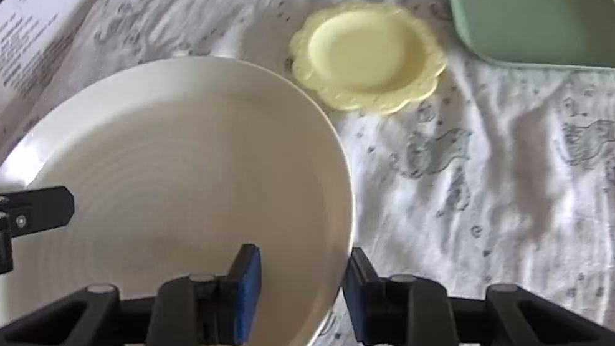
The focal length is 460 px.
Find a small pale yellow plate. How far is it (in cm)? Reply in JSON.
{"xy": [366, 54], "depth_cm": 29.7}
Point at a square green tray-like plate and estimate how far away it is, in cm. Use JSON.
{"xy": [535, 14], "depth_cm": 30.7}
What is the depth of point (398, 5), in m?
0.327
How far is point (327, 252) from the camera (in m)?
0.153
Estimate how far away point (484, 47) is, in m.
0.294
